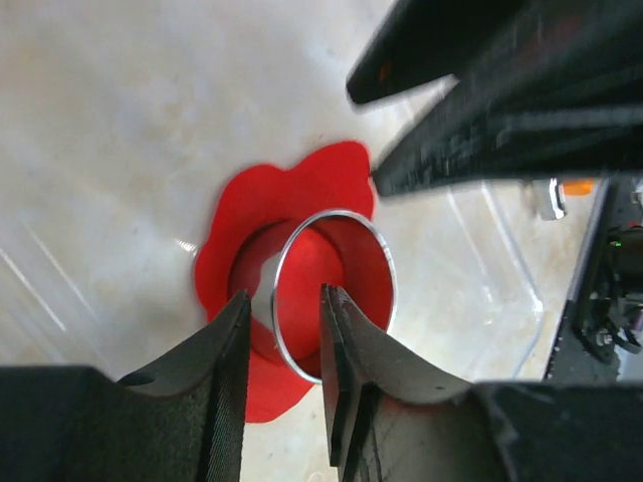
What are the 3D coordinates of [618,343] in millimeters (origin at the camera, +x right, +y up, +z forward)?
(285, -99, 435)

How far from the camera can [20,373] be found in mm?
33

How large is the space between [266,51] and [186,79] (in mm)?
47

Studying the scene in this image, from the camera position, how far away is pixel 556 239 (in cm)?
39.0

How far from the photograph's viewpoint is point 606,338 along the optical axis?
42.0cm

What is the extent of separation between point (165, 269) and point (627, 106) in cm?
15.4

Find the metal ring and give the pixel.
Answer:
(337, 213)

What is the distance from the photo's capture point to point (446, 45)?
5.29 inches

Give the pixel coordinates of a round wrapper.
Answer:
[313,276]

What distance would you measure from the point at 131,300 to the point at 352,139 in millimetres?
143

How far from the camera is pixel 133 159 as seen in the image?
0.540ft

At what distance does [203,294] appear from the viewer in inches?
7.06

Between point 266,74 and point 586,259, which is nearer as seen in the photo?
point 266,74

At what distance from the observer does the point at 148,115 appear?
6.66 inches

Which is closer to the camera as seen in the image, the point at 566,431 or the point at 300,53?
the point at 566,431

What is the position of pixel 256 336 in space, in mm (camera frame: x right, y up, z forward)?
(-27, -40, 178)

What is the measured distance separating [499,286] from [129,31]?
0.287 metres

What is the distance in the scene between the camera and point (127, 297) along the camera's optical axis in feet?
0.527
